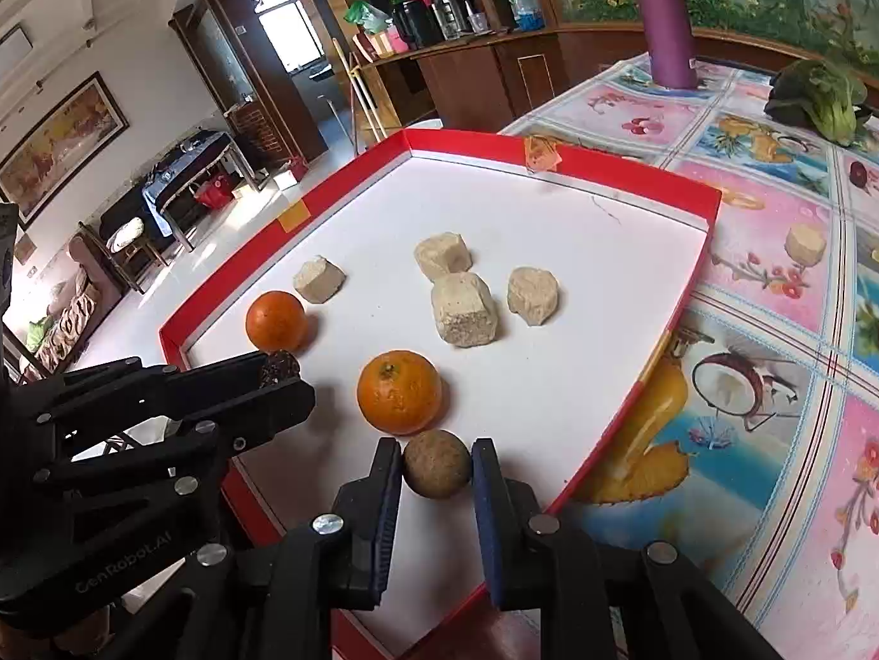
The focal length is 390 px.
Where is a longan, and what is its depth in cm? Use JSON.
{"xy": [436, 464], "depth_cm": 11.2}
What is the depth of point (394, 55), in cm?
139.4
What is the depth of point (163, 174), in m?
2.651
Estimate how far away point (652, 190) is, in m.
0.188
